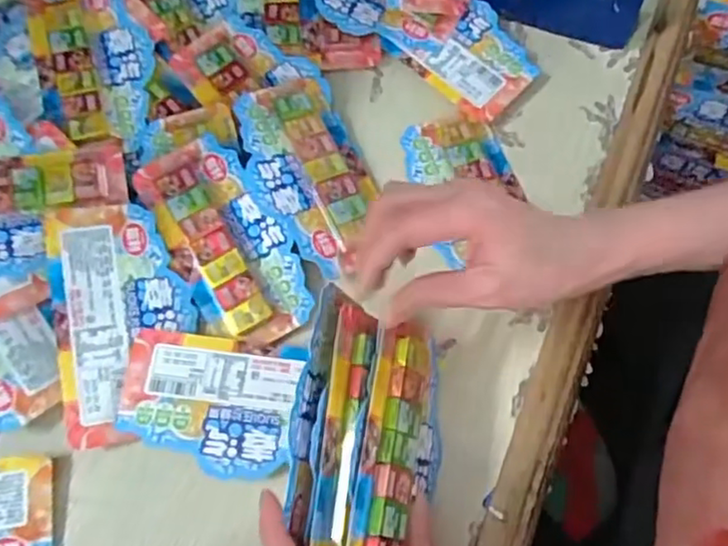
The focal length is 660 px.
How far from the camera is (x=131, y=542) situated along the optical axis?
1.270 ft

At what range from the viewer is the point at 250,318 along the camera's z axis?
1.345 ft

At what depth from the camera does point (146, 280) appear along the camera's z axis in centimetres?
42.1

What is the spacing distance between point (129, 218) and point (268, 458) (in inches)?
6.97

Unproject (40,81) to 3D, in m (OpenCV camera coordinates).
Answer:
(-0.225, -0.133, 0.469)

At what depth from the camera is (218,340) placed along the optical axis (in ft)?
1.335

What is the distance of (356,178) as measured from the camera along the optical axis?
44.7 centimetres

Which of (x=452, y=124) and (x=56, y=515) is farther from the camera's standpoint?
(x=452, y=124)

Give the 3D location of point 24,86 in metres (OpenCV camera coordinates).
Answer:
(-0.235, -0.130, 0.468)

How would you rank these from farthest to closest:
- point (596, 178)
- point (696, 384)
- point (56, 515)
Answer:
point (596, 178), point (56, 515), point (696, 384)

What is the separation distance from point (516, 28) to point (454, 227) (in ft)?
0.840

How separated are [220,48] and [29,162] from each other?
0.485 feet

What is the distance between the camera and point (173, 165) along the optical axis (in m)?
0.440

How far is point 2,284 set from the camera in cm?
41.4

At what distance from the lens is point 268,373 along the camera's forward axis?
39.9 centimetres

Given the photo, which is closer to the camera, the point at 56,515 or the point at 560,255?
the point at 560,255

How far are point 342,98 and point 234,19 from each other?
3.94 inches

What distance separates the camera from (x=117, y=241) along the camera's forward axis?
16.64 inches

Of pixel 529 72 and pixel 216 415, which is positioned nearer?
pixel 216 415

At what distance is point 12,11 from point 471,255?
0.386 metres

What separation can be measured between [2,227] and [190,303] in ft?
0.411

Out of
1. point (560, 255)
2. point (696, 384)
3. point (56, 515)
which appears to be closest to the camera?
point (696, 384)

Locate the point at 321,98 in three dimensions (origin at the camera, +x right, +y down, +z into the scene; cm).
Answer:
(-3.0, -12.4, 46.8)
